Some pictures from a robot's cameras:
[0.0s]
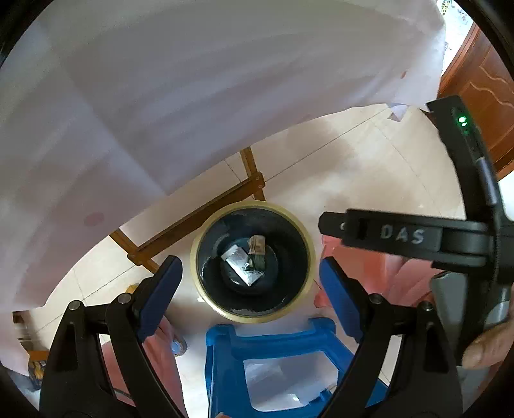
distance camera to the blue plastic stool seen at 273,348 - 368 millimetres
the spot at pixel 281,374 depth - 473 millimetres
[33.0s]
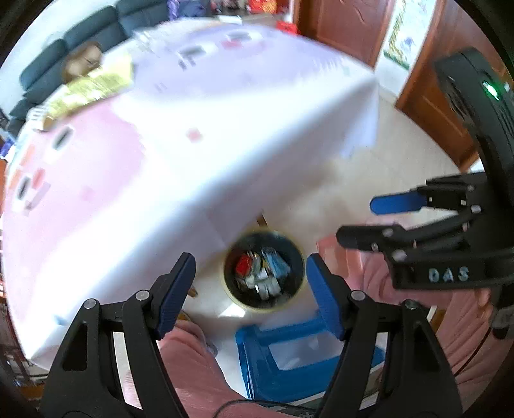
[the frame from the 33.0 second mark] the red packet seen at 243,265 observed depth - 681 millimetres
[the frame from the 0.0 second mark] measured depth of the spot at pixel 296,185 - 738 millimetres
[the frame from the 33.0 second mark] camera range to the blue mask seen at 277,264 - 685 millimetres
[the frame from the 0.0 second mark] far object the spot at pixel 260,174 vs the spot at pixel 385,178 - the spot at pixel 385,178
